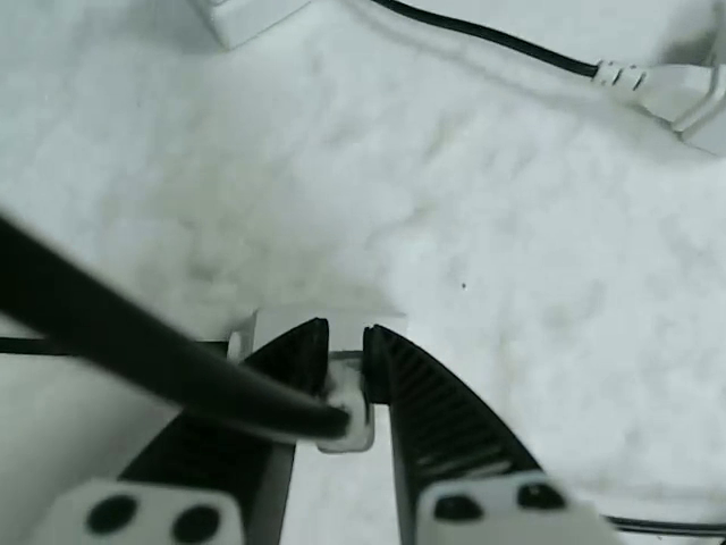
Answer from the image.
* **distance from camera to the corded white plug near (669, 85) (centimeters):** 17.0
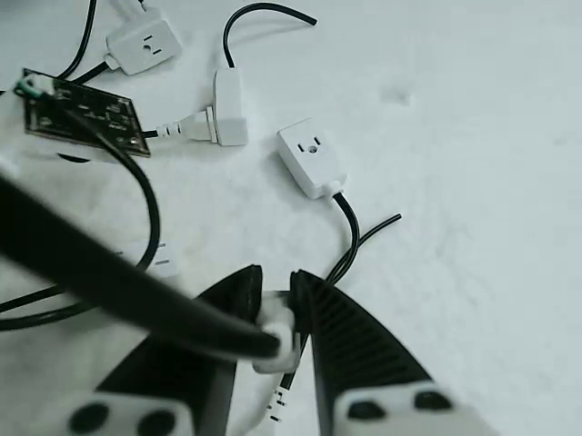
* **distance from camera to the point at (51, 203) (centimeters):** 26.2
